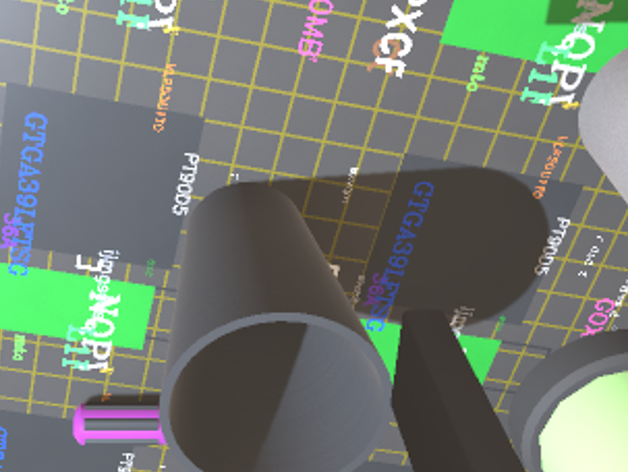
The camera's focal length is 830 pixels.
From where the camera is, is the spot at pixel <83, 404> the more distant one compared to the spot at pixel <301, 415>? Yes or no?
yes
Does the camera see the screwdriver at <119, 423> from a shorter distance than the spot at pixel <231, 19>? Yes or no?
no
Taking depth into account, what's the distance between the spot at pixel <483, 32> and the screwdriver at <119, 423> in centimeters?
approx. 22cm
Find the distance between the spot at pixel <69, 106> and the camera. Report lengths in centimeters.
approx. 31cm
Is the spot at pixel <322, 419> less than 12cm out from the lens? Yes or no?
no
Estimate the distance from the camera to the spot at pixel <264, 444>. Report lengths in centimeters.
approx. 28cm
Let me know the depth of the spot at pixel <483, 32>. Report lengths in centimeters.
approx. 33cm
